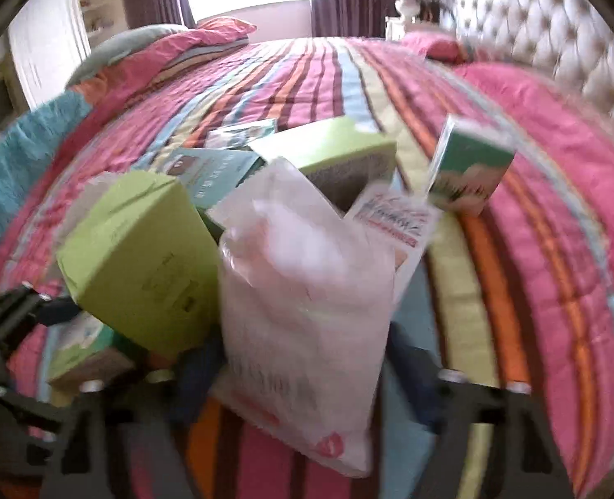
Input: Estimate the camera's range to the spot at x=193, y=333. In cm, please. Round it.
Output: Maybe 10 centimeters.
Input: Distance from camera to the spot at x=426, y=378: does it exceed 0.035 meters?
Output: Yes
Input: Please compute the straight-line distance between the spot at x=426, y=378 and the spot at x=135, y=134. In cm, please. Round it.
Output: They're about 49 centimeters apart.
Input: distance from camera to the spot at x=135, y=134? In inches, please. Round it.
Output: Close to 13 inches.
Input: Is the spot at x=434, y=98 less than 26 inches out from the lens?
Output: Yes
